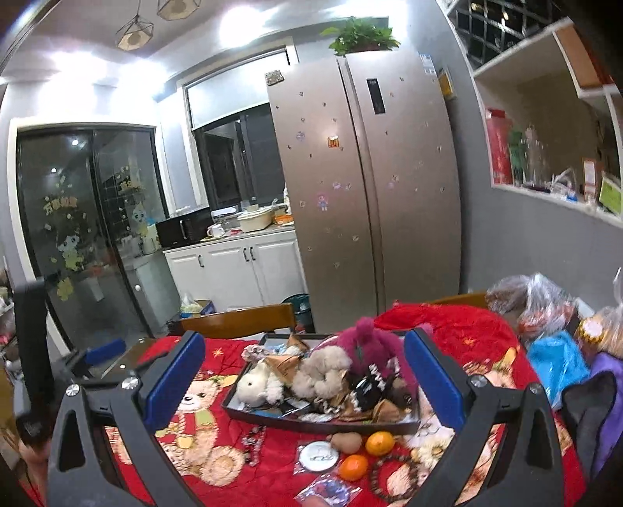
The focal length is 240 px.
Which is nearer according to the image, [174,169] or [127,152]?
[127,152]

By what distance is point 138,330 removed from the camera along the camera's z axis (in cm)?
167.9

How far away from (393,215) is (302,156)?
53.4 cm

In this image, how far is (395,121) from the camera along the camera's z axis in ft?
3.115

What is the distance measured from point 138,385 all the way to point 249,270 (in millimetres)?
1819

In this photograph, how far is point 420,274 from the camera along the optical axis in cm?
119.4

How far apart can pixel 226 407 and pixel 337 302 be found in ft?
3.536

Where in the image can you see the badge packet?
(331, 491)

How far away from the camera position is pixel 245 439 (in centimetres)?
29.6

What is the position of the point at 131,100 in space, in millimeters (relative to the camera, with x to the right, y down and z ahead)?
(-1660, -1527, 1433)

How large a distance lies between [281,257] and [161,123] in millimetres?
1934

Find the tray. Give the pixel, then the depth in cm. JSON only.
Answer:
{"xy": [242, 414], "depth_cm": 32.2}

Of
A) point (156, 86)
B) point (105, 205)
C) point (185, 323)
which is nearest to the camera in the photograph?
point (185, 323)

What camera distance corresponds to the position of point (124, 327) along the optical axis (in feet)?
5.047

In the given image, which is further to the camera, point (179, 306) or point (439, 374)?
point (179, 306)

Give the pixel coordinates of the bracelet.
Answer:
(389, 477)

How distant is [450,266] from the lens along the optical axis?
114.4 centimetres

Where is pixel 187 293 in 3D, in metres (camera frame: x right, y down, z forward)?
(-1.104, 0.304, 2.042)

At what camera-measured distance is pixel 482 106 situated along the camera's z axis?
0.630m

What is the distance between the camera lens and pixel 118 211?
1.517m
